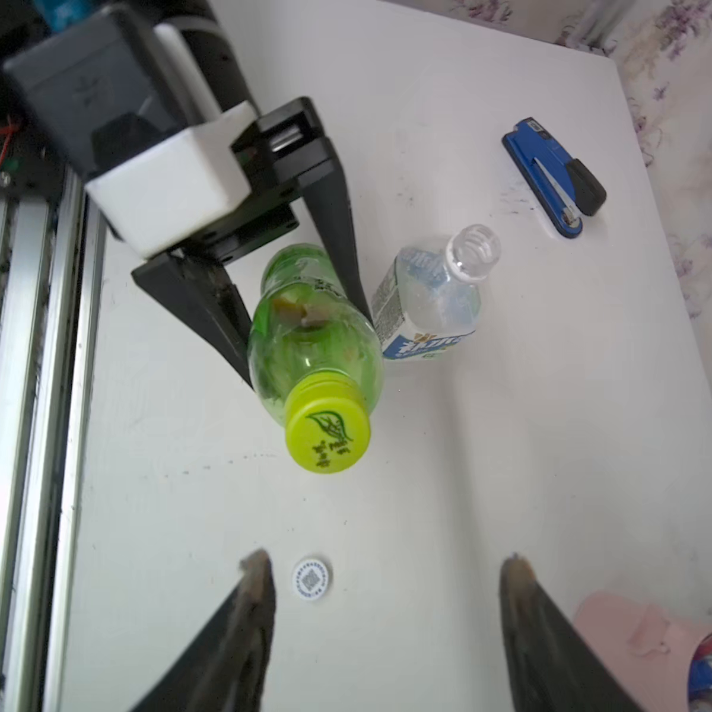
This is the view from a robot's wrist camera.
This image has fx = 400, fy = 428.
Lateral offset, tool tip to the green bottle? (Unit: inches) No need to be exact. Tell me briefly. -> Should be 1 inch left.
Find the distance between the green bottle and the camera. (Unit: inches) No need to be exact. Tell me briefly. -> Looks like 6 inches.
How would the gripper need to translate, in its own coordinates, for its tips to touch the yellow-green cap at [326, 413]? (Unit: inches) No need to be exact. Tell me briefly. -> About 1 inch left, 0 inches up and 2 inches forward.
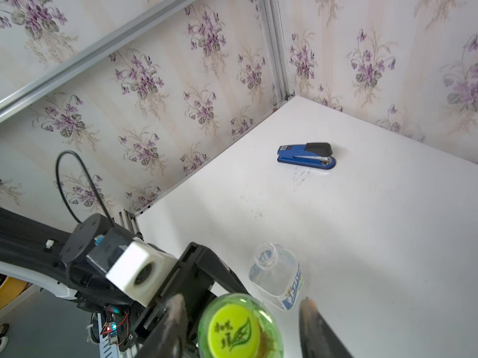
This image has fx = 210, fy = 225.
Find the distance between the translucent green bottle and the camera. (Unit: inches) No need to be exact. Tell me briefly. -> Looks like 5 inches.
